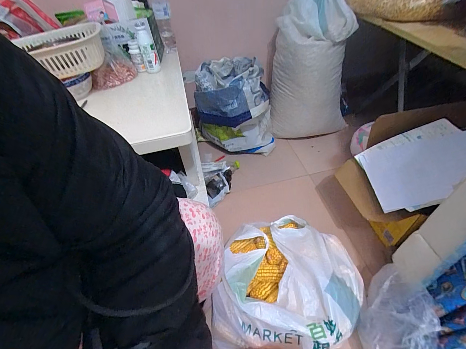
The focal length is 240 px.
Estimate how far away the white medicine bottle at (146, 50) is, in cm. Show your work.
Edge pixels: (139, 21), (155, 73)
Actual size ≈ 18.7 cm
Size in pixels = √((155 - 139)² + (73 - 21)²) = 54 px
Depth = focal length × actual size / size in pixels = 240 × 18.7 / 54 = 83.1 cm
